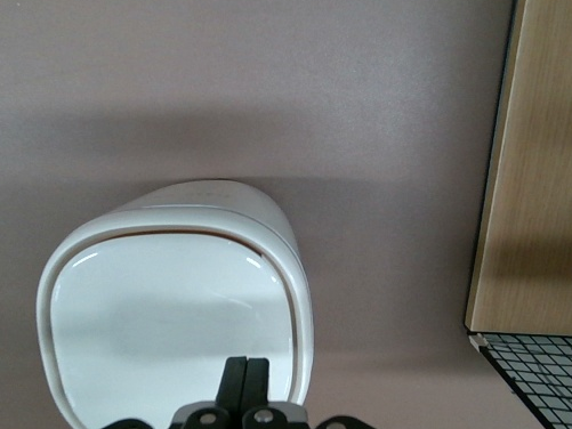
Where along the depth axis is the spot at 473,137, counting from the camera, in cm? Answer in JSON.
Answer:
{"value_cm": 32.2}
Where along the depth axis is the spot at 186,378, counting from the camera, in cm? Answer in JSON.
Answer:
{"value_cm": 21.0}
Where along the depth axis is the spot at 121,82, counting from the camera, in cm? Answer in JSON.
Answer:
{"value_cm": 31.2}
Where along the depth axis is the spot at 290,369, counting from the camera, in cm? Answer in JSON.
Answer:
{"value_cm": 21.4}
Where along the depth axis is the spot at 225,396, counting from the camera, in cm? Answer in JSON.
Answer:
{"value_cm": 12.1}
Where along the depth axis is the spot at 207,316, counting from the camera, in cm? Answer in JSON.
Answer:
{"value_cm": 20.4}
